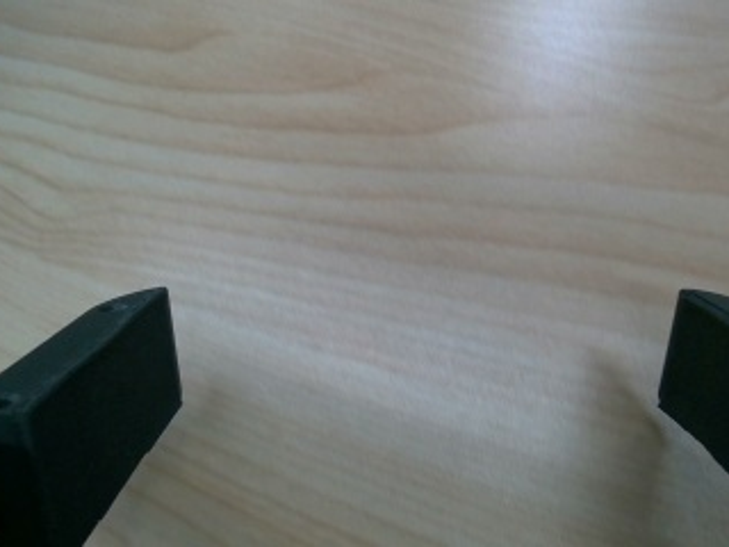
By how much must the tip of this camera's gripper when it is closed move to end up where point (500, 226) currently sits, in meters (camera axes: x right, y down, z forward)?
(0.021, -0.018, 0.007)

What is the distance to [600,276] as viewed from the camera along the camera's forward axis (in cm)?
11.3

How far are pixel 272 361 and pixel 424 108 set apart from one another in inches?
3.19

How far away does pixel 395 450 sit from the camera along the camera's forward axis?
97 millimetres

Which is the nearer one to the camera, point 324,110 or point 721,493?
point 721,493

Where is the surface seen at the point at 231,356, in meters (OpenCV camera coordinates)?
(-0.028, 0.018, 0.107)

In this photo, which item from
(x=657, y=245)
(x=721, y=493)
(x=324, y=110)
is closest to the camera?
(x=721, y=493)

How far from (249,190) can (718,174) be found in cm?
12.1

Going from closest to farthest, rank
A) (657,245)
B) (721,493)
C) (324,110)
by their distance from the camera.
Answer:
(721,493)
(657,245)
(324,110)

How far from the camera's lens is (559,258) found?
0.115 m

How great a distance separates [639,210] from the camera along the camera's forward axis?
121mm

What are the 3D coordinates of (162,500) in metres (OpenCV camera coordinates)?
(-0.038, 0.043, 0.094)

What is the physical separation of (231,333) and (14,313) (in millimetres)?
50

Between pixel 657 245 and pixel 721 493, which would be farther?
pixel 657 245

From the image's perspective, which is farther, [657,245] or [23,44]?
[23,44]

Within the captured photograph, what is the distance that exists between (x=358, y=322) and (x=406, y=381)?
0.017m

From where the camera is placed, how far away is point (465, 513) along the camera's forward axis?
92 millimetres

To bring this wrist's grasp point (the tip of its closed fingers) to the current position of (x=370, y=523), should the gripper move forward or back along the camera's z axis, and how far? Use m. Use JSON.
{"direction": "back", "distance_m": 0.021}

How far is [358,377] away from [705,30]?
15.2cm

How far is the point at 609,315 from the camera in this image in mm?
109

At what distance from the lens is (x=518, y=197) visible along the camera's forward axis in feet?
0.405

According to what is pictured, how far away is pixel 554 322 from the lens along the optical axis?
0.355 ft

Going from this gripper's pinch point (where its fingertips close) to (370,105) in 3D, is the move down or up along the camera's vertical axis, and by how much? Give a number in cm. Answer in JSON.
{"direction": "up", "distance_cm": 5.3}

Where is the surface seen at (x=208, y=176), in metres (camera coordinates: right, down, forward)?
(-0.040, -0.025, 0.129)

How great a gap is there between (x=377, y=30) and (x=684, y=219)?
103mm

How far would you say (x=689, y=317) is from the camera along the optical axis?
0.079 m

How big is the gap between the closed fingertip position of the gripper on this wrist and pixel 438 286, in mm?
7
